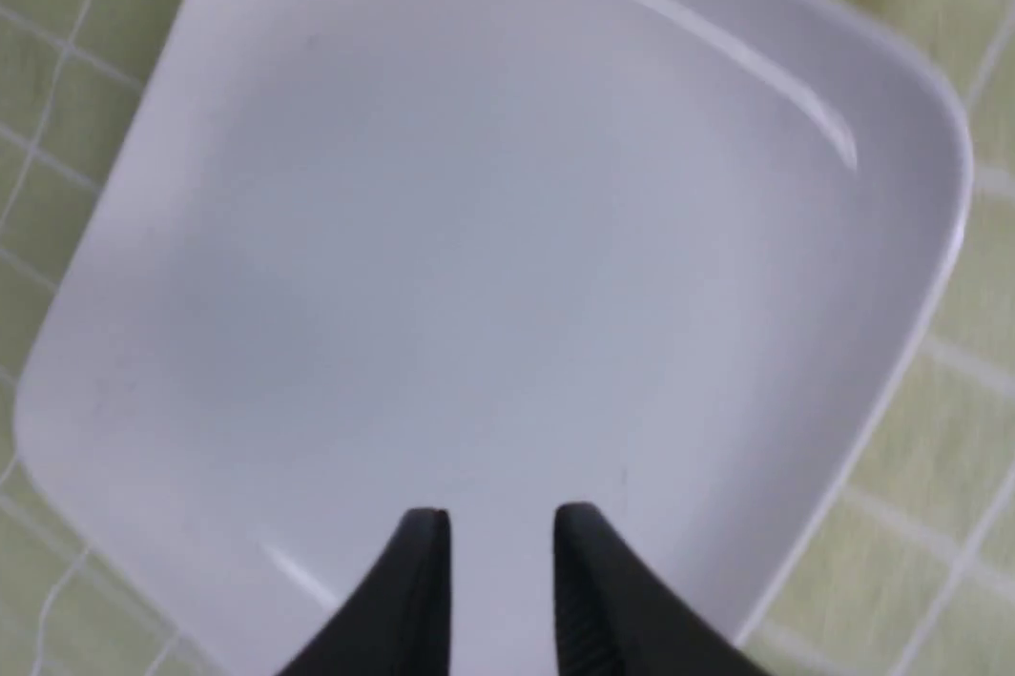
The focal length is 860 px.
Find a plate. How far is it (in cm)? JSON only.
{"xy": [445, 276], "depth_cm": 27.2}
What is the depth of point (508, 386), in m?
0.26
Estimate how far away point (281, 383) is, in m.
0.29
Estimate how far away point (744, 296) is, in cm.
23.8
